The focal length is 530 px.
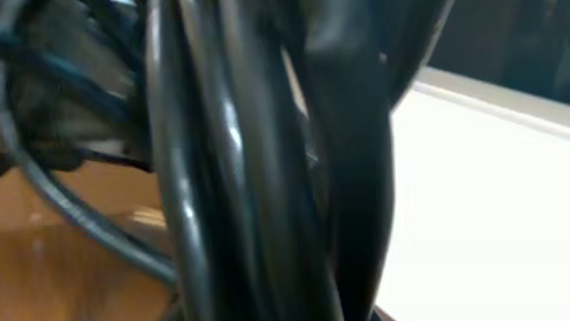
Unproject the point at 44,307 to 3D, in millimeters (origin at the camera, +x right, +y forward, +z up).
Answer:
(-342, 776, -208)

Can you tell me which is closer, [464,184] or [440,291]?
[464,184]

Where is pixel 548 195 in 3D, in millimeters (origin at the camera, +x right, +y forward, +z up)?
(311, 606, -42)

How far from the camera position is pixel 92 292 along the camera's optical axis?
82.0 centimetres

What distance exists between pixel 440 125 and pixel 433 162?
5.5cm

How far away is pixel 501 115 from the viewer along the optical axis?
0.645 meters

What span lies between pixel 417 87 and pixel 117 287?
55.2cm

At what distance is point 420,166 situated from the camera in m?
0.762

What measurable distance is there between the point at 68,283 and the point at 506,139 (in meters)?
0.677

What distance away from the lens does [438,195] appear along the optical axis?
742mm

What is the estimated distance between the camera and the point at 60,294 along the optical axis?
0.812 metres

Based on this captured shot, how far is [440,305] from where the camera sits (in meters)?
0.759

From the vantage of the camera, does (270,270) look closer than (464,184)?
Yes

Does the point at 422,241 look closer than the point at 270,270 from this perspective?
No

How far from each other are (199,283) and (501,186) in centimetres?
65.6

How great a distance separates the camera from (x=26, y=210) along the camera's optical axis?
0.966m

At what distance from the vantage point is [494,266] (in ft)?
2.215
